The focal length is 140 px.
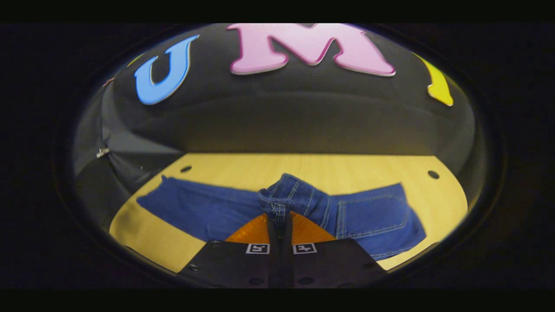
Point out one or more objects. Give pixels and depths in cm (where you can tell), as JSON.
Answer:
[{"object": "jeans", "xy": [377, 216], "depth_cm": 17.0}, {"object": "waistband", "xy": [282, 197]}]

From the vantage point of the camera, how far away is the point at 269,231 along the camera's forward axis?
3.71 inches

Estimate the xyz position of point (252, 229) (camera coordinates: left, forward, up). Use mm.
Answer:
(21, 98, -64)

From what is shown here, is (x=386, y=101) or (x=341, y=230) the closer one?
(x=341, y=230)

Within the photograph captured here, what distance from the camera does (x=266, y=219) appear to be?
0.121 meters

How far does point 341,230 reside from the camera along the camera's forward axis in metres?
0.178

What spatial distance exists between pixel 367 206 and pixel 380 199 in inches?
1.19

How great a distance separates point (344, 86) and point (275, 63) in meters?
0.168

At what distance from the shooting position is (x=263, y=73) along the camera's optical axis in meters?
0.267

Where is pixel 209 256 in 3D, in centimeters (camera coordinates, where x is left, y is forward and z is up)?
(3.7, 5.0, -5.9)

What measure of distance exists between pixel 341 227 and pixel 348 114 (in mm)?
297

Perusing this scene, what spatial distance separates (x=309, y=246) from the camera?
6.6cm

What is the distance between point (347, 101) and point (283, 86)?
0.517 feet

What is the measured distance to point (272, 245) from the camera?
0.070 meters

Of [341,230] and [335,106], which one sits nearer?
[341,230]

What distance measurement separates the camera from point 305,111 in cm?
33.6

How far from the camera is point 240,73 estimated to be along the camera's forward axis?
0.270 meters
